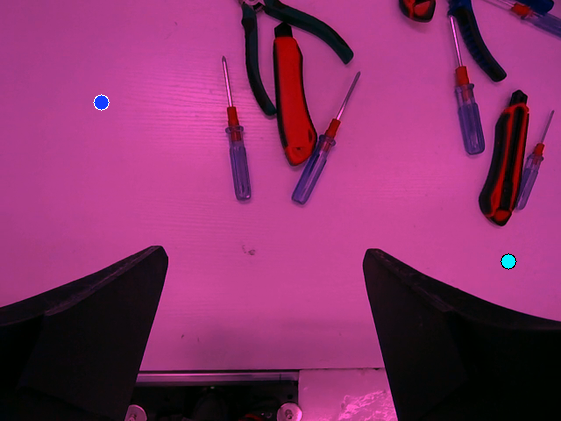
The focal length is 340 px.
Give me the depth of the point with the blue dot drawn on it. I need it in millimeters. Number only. 367
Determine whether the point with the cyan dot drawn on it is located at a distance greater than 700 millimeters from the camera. No
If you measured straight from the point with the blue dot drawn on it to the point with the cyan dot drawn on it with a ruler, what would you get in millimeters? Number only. 509
